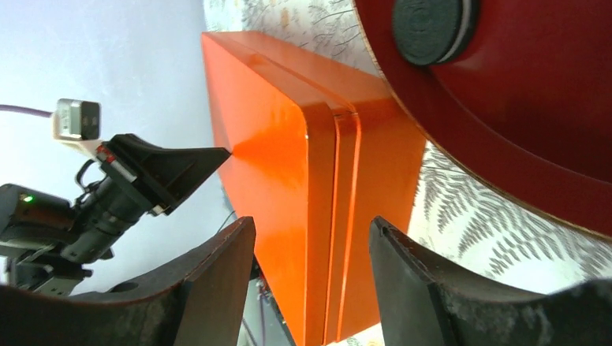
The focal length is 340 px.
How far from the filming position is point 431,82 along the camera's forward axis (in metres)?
0.182

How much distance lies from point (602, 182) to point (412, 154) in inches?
3.74

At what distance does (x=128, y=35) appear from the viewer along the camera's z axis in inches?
26.21

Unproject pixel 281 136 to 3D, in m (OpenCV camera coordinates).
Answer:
(-0.015, -0.022, 0.209)

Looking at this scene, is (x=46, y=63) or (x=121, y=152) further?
(x=46, y=63)

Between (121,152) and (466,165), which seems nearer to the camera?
(466,165)

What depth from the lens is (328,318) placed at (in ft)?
0.806

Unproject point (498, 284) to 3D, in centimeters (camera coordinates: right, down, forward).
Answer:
(4.3, 2.5, 7.4)

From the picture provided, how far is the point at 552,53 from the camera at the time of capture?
130 millimetres

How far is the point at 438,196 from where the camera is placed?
0.666 ft

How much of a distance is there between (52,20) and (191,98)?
0.270m

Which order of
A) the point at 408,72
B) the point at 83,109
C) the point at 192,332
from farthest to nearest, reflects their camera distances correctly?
the point at 83,109 → the point at 408,72 → the point at 192,332

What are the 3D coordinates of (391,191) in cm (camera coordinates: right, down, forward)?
(5.3, 1.1, 21.1)

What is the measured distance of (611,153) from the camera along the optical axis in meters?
0.119

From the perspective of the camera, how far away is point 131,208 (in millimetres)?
374

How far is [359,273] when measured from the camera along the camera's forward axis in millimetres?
236

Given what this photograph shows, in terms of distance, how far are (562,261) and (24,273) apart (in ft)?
1.566

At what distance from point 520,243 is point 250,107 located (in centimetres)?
19.5

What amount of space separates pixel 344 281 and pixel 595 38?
0.604ft

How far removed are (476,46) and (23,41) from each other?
741 mm

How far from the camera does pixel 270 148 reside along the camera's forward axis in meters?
0.235

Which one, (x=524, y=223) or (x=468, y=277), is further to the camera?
(x=524, y=223)

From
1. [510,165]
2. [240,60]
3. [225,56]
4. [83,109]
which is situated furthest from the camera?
[83,109]
